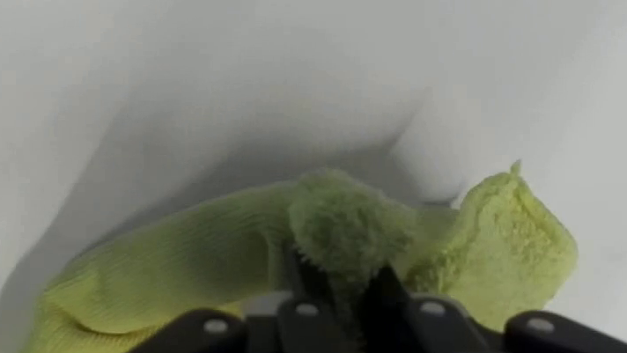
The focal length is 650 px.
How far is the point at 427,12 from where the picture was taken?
28.3cm

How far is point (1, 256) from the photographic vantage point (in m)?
0.24

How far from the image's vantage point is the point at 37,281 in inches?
9.59

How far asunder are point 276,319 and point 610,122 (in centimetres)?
24.7

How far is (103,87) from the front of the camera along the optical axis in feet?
0.80

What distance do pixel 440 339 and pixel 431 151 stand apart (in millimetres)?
178

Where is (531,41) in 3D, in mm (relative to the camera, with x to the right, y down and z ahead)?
(93, -59, 301)

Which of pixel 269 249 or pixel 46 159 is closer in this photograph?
pixel 269 249

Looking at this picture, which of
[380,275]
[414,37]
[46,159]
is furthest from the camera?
[414,37]

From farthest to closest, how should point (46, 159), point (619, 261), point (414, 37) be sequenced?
1. point (619, 261)
2. point (414, 37)
3. point (46, 159)

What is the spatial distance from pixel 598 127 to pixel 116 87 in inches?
8.60

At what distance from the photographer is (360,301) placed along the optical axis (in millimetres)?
156

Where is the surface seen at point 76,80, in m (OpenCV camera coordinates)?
(-0.091, -0.037, 0.239)

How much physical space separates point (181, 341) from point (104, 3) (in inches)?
6.59

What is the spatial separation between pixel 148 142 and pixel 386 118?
0.10 meters

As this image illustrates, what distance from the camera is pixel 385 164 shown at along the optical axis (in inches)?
11.30

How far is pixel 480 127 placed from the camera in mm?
299

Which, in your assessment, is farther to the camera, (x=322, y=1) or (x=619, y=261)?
(x=619, y=261)

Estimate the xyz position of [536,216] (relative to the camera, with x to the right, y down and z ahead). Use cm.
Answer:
(7.2, 1.4, 22.6)

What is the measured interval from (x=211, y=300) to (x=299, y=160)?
3.77 inches

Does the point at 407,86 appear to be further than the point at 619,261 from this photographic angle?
No

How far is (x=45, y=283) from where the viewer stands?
245 mm

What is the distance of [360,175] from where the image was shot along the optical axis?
0.932 ft
